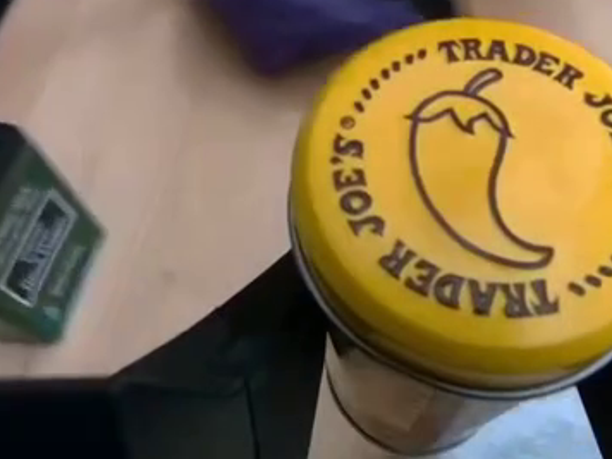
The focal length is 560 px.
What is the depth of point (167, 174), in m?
0.29
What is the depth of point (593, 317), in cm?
5.9
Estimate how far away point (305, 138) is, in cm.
6.8
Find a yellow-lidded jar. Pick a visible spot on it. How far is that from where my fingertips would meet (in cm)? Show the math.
Where the fingertips would meet: pixel (436, 263), depth ≈ 10.9 cm
Yellow-lidded jar: pixel (485, 200), depth ≈ 6.4 cm
Forward = object depth - fingertip depth = 6.4 - 10.9 = -4.5 cm
Right of the fingertips ≈ 0.1 cm
Down from the fingertips ≈ -1.5 cm
Straight-line distance = √(forward² + right² + down²) = √((-4.5)² + 0.1² + (-1.5)²) = 4.7 cm
